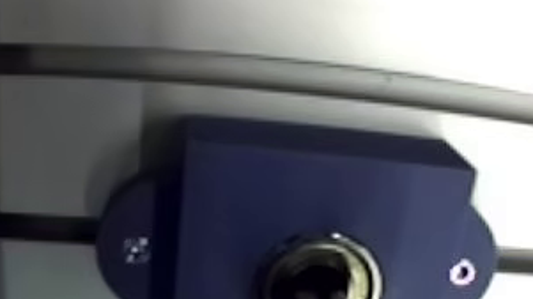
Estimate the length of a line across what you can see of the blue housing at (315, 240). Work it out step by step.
Physical size ≈ 11.3 cm
Opposite edges: (98, 260), (488, 225)
Size in the image = √((488 − 98)² + (260 − 225)²) = 392 px
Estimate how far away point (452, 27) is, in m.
0.17
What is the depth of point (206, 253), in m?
0.17
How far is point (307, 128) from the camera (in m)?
0.18
